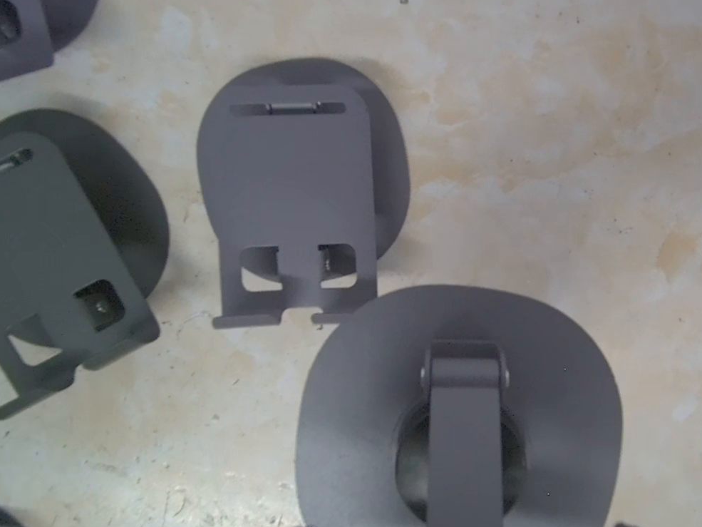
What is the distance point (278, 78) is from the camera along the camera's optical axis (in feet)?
0.661

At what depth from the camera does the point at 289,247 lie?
191mm

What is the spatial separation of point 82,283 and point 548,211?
0.178 meters

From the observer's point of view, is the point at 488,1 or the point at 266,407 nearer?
the point at 488,1

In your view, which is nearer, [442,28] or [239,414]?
[442,28]

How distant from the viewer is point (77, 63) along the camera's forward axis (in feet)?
0.706

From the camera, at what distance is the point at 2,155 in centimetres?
20.2

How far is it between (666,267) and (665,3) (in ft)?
0.332

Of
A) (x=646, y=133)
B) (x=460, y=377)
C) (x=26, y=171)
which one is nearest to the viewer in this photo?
(x=460, y=377)

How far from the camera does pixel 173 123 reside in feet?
0.693

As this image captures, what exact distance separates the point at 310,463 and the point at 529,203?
0.409ft

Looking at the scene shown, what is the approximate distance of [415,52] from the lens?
0.191m

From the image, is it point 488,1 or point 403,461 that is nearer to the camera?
point 403,461

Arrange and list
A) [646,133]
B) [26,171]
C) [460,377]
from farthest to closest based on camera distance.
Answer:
[26,171] > [646,133] > [460,377]

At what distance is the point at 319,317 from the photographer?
190 millimetres

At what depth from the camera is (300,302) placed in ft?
0.631

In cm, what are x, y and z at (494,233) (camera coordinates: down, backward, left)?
(-1.1, -19.1, -6.0)

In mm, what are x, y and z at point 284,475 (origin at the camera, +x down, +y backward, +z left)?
(84, -216, 26)

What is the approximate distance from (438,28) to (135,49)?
117mm

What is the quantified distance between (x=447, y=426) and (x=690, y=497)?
16.9 centimetres

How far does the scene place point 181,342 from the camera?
0.219 meters

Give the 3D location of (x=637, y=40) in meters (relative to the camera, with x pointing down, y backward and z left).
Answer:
(-0.085, -0.174, -0.116)
